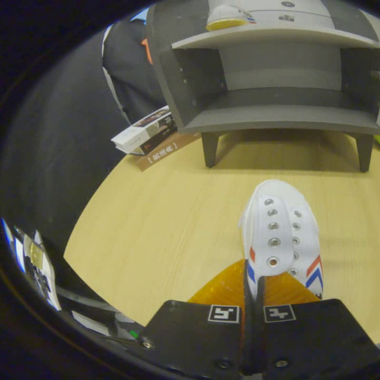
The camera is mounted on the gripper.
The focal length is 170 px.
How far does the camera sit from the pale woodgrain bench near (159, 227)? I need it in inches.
12.1 in
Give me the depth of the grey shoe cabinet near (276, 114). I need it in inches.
8.5 in
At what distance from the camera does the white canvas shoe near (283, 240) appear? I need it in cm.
11.6 cm
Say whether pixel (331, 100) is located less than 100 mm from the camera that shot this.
No
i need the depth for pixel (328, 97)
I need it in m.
0.230 m
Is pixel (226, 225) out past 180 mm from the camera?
Yes
